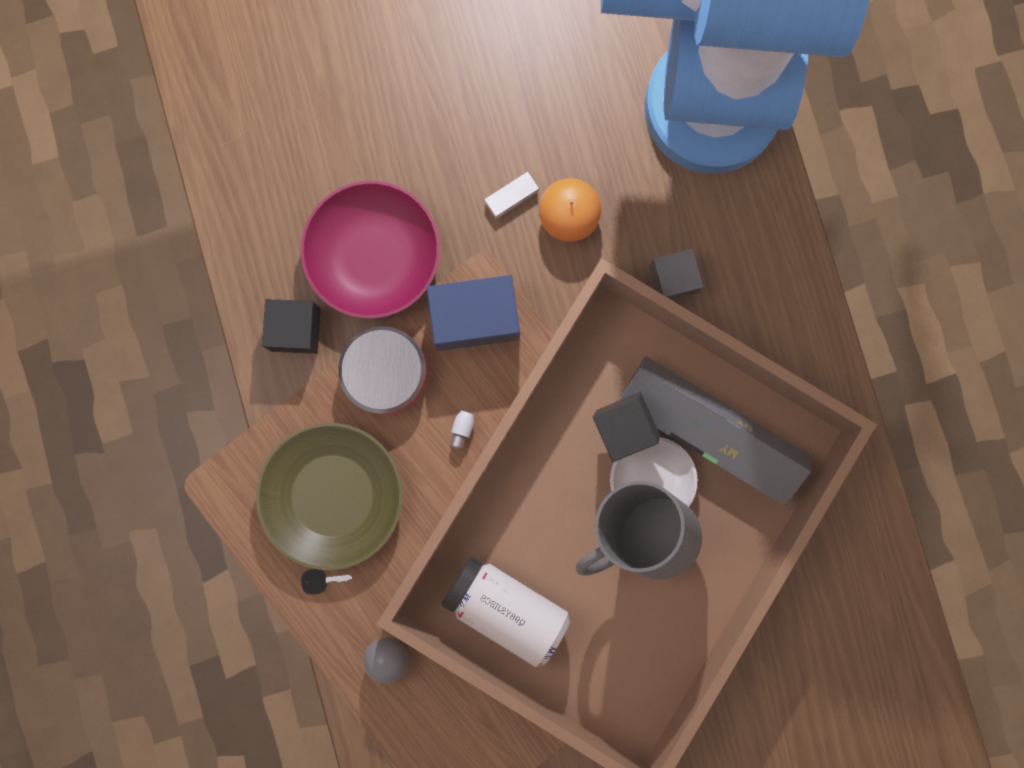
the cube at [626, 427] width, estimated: 2 inches
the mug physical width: 4 inches
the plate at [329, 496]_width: 6 inches
